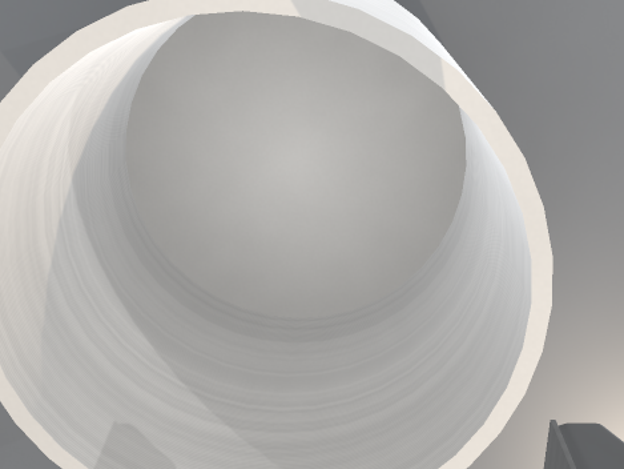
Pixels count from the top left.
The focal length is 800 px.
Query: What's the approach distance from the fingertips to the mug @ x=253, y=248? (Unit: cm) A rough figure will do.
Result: The mug @ x=253, y=248: 10 cm.
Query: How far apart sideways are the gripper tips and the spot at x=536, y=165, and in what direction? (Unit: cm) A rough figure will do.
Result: About 6 cm right, I think.
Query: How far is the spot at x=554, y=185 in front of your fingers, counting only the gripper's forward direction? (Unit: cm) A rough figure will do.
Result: About 10 cm along the axis.
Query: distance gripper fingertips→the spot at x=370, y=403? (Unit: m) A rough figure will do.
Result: Around 0.06 m to the spot at x=370, y=403.
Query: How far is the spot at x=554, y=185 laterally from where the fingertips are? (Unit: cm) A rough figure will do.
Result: Approximately 6 cm right.
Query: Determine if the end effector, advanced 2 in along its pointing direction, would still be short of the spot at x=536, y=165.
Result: yes
